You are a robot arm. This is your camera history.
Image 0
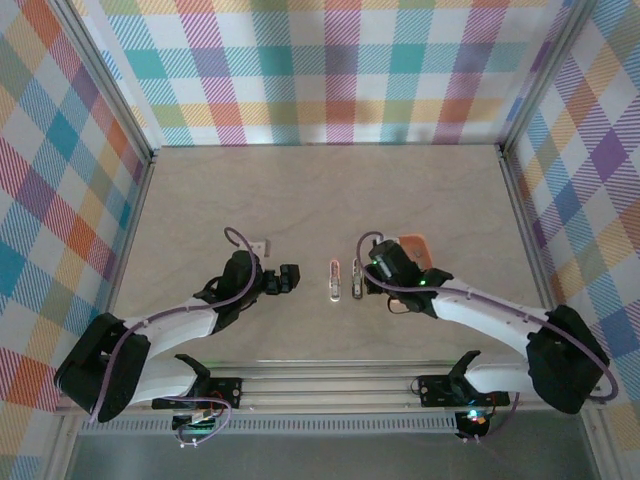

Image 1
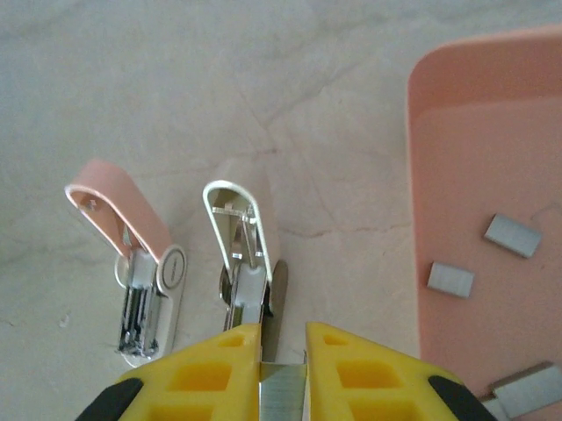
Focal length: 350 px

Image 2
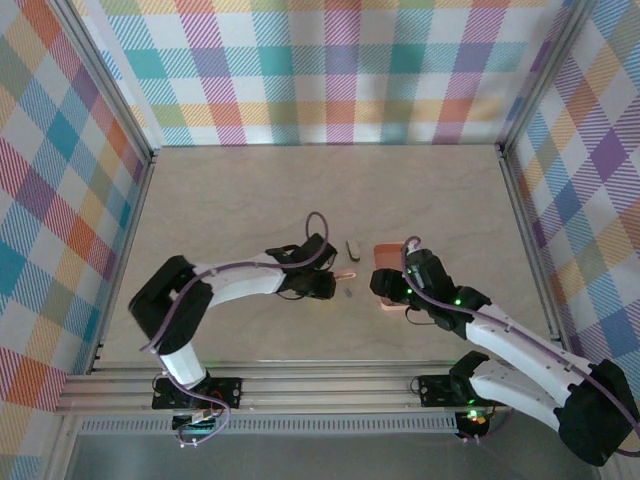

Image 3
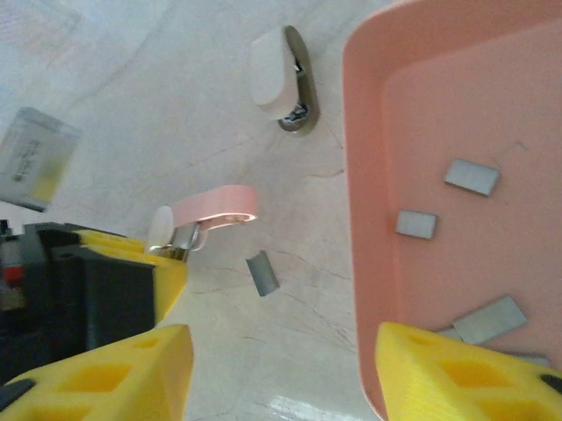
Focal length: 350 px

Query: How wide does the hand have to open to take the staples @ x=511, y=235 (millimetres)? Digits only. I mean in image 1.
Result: 14
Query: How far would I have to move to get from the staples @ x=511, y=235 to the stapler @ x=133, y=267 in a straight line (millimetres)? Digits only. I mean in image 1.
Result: 183
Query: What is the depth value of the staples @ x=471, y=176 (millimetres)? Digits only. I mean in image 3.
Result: 160
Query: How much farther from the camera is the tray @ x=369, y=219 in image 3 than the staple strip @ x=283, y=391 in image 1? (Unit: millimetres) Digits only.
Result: 66
